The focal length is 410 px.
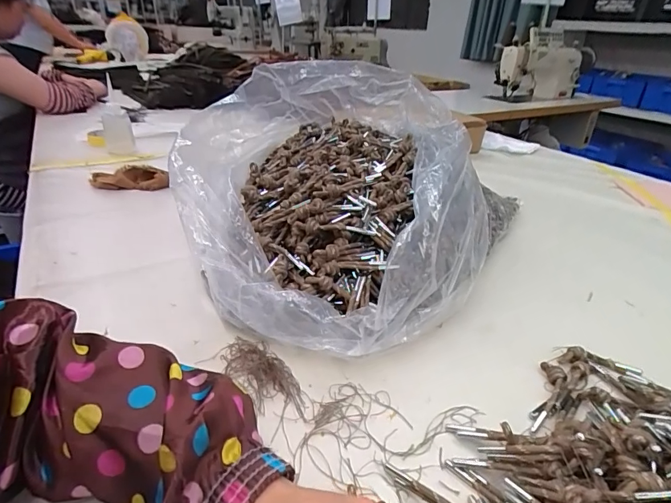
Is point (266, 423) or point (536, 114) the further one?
point (536, 114)

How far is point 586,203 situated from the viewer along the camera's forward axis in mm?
819

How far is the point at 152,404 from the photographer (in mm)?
271

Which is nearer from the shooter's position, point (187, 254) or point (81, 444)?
point (81, 444)

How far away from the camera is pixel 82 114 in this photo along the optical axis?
1.402 meters

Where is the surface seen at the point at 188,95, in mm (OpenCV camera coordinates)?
(-540, -573, 1502)

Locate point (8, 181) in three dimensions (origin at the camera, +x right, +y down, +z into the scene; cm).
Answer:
(-106.7, -22.8, 133.8)

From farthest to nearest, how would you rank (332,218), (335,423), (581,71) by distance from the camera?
1. (581,71)
2. (332,218)
3. (335,423)

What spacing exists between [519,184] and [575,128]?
1.503 m

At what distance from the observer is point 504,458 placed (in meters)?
0.315

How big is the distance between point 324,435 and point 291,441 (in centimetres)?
2.8

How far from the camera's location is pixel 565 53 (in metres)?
1.977

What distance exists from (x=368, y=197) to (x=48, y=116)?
1338 millimetres

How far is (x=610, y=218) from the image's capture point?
744mm

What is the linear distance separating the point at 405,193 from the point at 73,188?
64.4 centimetres

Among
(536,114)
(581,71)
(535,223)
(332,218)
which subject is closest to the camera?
(332,218)

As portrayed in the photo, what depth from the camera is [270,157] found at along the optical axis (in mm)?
707

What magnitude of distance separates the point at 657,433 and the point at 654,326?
0.816 ft

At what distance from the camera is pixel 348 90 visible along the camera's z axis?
2.272ft

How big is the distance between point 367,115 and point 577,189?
514 mm

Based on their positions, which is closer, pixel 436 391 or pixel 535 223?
pixel 436 391

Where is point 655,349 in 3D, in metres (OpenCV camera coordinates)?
(0.360, 0.110, 0.462)

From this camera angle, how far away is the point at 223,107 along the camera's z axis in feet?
2.306
